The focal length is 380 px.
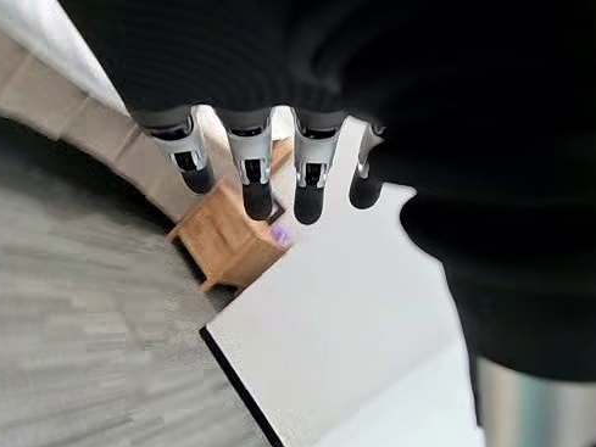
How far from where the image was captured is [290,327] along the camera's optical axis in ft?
4.518

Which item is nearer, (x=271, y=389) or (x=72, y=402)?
(x=72, y=402)

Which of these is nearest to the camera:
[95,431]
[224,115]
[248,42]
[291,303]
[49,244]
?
[248,42]

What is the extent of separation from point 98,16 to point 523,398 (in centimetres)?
10.0

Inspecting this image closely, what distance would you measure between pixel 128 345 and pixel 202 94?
1.066 meters

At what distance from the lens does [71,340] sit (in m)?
0.861

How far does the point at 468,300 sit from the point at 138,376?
1.043 metres

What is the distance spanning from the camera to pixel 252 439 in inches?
43.88

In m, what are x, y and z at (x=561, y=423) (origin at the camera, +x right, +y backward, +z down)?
(0.048, -0.068, 0.037)

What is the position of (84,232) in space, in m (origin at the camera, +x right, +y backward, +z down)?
(-0.656, -1.164, 0.028)

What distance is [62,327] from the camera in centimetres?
86.8

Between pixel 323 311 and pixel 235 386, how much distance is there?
1.303 feet

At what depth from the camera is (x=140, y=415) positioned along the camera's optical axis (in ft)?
2.837

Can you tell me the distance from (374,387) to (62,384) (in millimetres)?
903

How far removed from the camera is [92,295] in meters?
1.011

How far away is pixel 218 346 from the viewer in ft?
4.724

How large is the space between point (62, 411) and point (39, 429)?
0.197 feet

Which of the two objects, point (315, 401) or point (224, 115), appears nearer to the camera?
point (224, 115)

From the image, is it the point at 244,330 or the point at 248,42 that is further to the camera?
the point at 244,330

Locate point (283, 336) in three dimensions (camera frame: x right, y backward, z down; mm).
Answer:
(-54, -1382, 423)

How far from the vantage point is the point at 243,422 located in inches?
44.61

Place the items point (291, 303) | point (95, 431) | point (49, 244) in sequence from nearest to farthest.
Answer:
point (95, 431), point (49, 244), point (291, 303)

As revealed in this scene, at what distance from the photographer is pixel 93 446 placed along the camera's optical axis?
0.723 meters
